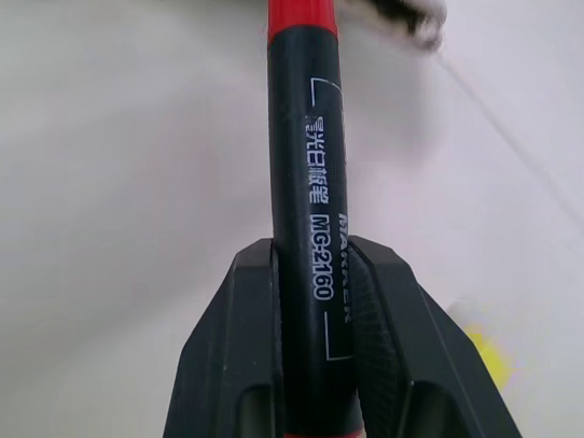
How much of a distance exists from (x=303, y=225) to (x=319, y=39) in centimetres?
4.3

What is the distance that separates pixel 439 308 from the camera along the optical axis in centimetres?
6.9

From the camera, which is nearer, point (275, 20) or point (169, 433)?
point (169, 433)

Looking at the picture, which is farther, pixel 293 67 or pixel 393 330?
pixel 293 67

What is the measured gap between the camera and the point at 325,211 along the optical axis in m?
0.09

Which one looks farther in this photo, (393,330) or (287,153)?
(287,153)

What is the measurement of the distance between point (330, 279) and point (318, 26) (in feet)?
0.19

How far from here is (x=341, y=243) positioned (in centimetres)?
8.7

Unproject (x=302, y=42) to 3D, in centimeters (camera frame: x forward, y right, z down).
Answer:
(9.5, 0.2, -4.0)

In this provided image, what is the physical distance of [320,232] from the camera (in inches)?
3.40

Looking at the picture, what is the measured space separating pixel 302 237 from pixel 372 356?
27 mm

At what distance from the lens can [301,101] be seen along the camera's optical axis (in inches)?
3.63

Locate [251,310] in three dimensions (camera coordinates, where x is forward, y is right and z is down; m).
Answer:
(0.066, -0.006, 0.014)

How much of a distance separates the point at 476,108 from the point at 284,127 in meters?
0.25

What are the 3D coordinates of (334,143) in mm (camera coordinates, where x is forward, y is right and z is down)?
(92, 9, -16)

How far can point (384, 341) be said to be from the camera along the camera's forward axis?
0.211 ft

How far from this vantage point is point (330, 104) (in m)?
0.09

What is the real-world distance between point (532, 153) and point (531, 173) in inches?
0.76

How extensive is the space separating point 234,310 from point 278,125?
0.147ft

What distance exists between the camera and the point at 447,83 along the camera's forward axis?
0.29 meters

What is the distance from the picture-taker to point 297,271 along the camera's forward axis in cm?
8.4
